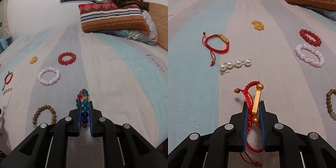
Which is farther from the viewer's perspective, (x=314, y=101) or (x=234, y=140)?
(x=314, y=101)

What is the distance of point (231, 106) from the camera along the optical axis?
145mm

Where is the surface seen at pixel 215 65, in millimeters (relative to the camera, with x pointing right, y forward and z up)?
(-62, 185, 32)

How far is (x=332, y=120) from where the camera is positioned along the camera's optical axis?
0.141 m

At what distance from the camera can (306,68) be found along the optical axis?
0.204m

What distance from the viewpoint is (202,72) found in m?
0.174

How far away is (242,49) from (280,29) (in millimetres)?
159

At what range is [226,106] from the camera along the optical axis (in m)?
0.145

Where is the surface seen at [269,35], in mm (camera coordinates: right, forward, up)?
(43, 263, 122)

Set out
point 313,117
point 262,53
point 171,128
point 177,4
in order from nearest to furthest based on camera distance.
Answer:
point 171,128 → point 313,117 → point 262,53 → point 177,4

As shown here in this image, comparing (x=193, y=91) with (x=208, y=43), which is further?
(x=208, y=43)

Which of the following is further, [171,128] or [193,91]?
[193,91]

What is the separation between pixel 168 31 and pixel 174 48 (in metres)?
0.136

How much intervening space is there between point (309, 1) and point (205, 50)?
79.6 centimetres

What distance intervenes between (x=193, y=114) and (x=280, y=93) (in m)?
0.128

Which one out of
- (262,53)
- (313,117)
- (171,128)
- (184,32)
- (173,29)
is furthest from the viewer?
(173,29)

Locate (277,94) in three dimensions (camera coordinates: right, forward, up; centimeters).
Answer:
(3.8, 16.3, -1.5)

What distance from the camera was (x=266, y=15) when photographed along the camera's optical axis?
37.3 centimetres

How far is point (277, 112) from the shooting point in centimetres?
14.6

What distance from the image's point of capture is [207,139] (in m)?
0.070

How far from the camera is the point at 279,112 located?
0.147m

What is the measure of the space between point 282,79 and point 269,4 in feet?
1.887

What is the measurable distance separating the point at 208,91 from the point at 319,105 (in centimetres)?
17.4
